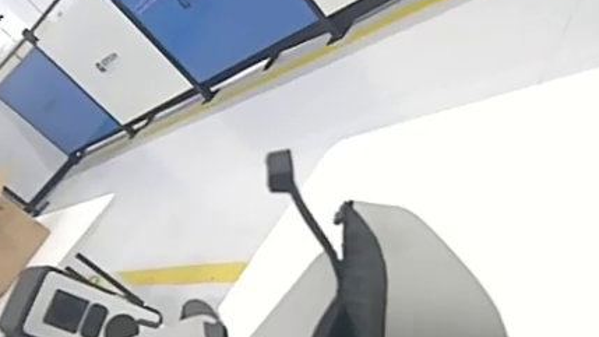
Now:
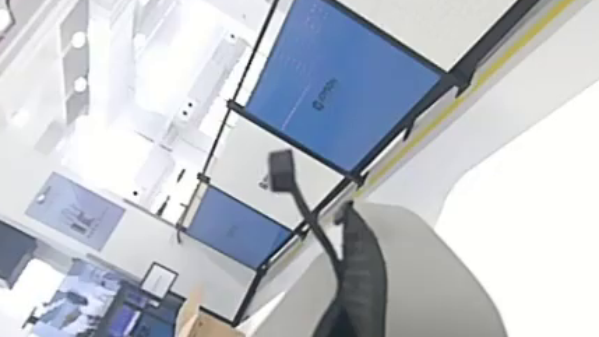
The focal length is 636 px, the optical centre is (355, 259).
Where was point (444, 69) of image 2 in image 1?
[323, 12]
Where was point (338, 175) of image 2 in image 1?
[187, 82]
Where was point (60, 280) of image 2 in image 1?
out of view
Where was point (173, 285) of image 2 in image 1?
out of view
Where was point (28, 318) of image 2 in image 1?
out of view
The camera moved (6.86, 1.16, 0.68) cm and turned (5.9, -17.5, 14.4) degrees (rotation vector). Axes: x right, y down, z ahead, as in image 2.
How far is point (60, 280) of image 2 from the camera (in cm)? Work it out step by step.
In image 1: out of view, so can't triangulate
Depth ≈ 535.3 cm
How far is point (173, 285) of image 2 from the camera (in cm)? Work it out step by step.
In image 1: out of view, so can't triangulate
Depth ≈ 552.5 cm
